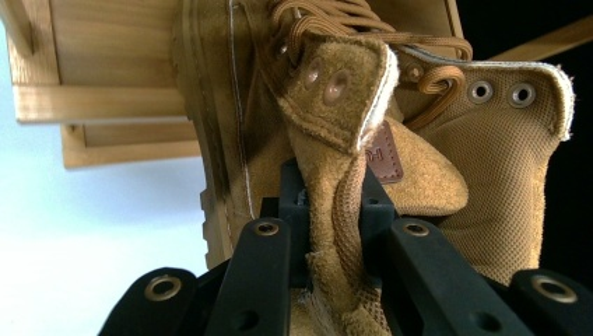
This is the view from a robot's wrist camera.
<question>How far away from the viewer does the surface at (39,286) sit? Round it.</question>
<answer>30 centimeters</answer>
<question>How far away from the viewer does the surface at (139,14) sit? Round it.</question>
<answer>20 centimeters</answer>
<question>How far away from the viewer does the surface at (46,298) sit? Round it.</question>
<answer>30 centimeters</answer>
<question>How far away from the viewer does the surface at (351,286) sit? Round it.</question>
<answer>8 centimeters</answer>
<question>How far away from the viewer does the surface at (525,32) sit? Round it.</question>
<answer>36 centimeters</answer>
